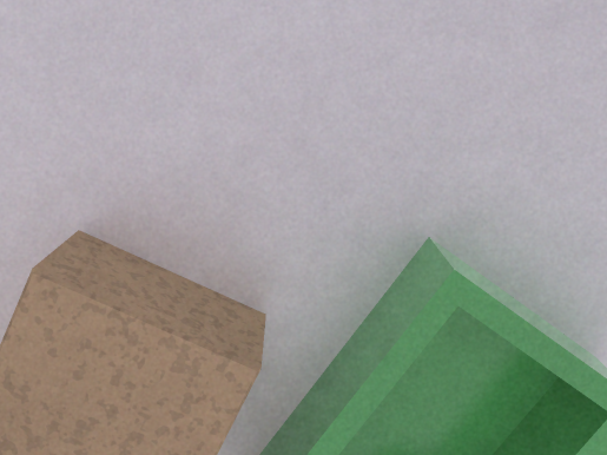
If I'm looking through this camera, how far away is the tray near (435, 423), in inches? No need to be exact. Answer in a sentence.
Measured from the camera, the tray near (435, 423) is 9 inches away.
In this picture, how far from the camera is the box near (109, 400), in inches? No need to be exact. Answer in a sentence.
The depth at the box near (109, 400) is 7 inches.
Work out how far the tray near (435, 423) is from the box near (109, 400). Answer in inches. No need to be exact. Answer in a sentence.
Measured point to point, the tray near (435, 423) and the box near (109, 400) are 4 inches apart.
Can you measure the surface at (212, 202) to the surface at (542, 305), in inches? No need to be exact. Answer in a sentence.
Measured point to point, the surface at (212, 202) and the surface at (542, 305) are 4 inches apart.
